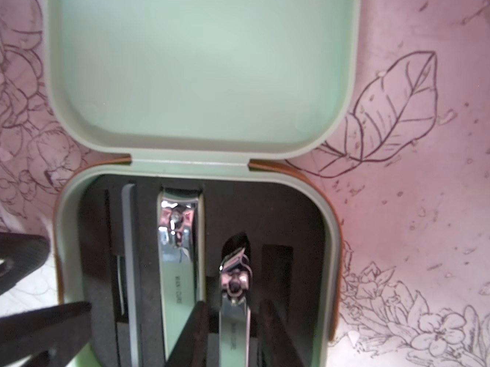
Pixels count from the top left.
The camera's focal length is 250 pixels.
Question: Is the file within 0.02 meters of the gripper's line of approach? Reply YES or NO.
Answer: NO.

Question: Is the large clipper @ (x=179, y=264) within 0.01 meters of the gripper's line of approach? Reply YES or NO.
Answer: NO.

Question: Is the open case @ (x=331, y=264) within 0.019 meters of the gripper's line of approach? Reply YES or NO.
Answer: NO.

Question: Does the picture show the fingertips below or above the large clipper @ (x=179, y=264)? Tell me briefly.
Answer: The fingertips appear below the large clipper @ (x=179, y=264) in the picture.

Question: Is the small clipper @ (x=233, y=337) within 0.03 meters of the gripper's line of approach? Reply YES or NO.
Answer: YES.

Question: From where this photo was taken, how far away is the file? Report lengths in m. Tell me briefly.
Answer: Roughly 0.101 meters.

